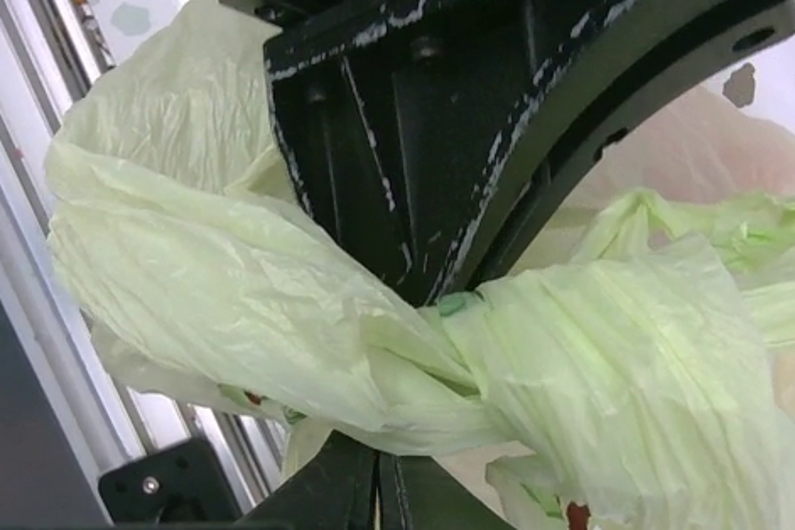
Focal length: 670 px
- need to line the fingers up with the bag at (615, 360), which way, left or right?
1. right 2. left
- 1.
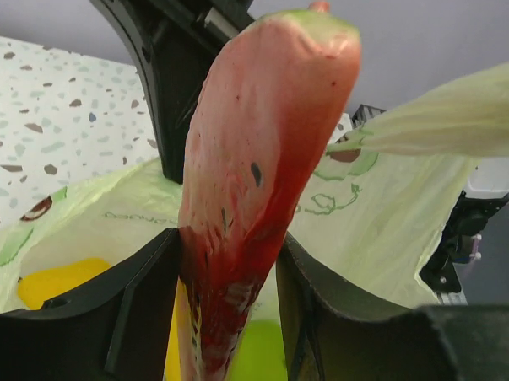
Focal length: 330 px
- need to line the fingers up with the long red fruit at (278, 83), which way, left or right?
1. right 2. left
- 1.
